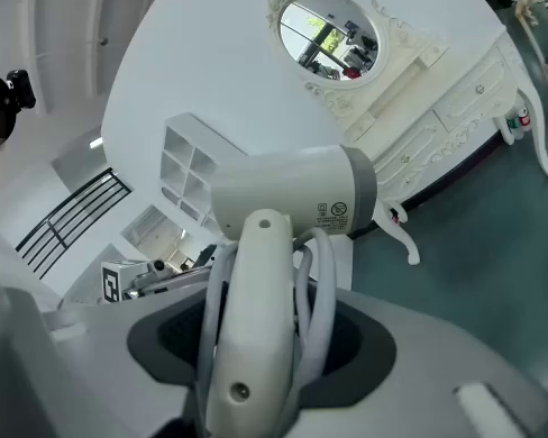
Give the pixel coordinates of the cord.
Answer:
(321, 290)

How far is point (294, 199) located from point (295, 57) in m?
1.139

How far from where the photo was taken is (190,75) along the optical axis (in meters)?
0.963

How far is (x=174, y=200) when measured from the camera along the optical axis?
1.731m

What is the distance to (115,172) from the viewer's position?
2.466 metres

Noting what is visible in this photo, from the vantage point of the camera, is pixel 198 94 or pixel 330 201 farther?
pixel 198 94

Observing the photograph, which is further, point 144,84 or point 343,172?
point 144,84

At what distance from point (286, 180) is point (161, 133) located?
6.545ft

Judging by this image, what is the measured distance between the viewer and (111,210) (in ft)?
7.299

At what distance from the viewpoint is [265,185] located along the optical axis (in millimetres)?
120

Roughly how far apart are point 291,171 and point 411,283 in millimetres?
1197

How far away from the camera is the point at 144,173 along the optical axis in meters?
2.068

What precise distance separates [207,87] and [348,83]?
0.998 meters

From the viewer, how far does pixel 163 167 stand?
1.448m

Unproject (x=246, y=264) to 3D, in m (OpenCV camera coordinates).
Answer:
(-0.016, 0.027, 0.099)

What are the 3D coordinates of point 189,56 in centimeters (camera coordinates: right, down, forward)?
(-62.3, -120.7, 85.1)

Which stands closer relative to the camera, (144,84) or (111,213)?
(144,84)

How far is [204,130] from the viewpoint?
1.209 m
